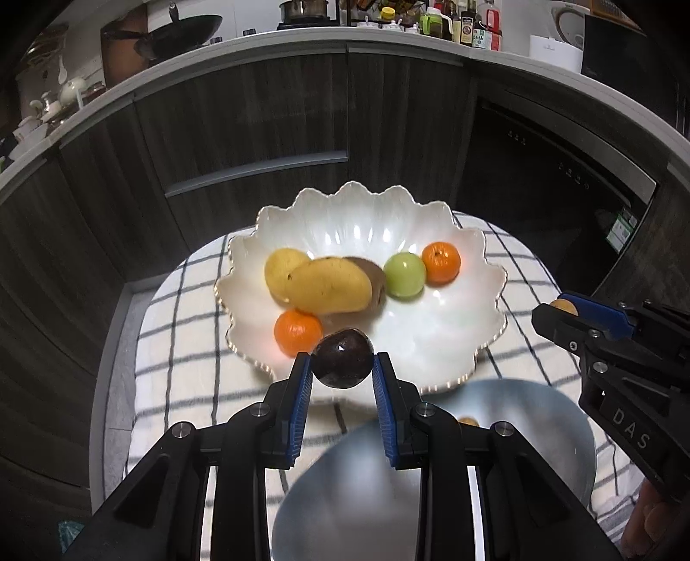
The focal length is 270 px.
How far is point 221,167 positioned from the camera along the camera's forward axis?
0.67 m

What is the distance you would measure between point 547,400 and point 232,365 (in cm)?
33.2

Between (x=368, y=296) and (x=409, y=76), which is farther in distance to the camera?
(x=409, y=76)

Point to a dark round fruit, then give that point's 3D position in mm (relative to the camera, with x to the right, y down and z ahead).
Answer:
[343,358], at (1, 28, 110)

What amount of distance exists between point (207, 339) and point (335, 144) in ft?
2.19

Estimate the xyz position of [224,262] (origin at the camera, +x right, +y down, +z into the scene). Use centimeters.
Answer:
(-16.9, -4.4, 35.2)

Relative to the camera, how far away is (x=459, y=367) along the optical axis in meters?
0.19

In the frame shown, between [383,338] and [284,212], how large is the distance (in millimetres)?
195

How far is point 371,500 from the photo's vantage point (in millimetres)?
168

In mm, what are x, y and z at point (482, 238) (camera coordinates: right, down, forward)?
(160, -63, 268)

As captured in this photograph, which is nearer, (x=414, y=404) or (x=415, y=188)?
(x=414, y=404)

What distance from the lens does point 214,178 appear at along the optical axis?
0.69 m

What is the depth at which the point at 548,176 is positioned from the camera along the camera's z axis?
444 millimetres

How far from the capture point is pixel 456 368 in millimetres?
190

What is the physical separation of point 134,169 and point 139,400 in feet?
2.42

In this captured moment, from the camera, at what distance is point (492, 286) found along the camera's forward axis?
0.24m

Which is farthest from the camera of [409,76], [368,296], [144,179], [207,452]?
[144,179]

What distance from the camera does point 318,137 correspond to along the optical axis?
0.67m
